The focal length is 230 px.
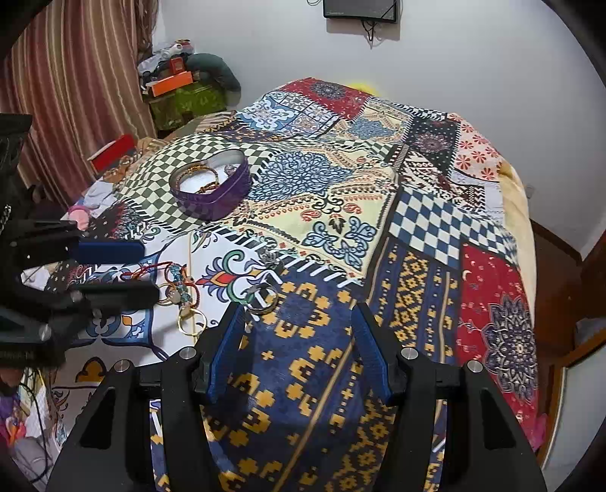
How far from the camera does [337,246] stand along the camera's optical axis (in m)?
0.186

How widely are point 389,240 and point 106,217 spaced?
34.7 centimetres

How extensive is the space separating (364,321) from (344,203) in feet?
0.424

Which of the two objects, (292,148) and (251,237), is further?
(292,148)

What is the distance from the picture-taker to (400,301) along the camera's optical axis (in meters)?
0.166

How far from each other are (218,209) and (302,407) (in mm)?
197

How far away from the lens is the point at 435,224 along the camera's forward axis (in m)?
0.219

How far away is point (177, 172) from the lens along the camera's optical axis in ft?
0.859

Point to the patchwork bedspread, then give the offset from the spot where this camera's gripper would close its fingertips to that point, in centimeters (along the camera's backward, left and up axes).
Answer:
(379,212), offset (-8.3, -8.0, 7.3)

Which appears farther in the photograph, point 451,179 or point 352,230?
point 451,179

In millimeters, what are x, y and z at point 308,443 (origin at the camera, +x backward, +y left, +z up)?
(-85, -6, -94)

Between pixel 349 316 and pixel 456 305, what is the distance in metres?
0.109

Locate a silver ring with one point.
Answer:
[263, 299]

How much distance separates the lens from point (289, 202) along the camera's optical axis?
20.7 centimetres

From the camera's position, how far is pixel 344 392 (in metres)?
0.110

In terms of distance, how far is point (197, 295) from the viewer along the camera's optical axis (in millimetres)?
149

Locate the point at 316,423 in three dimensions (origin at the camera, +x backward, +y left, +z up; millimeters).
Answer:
(-94, -10, -87)

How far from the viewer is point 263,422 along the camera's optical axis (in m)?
0.090

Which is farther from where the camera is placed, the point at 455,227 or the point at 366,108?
the point at 366,108
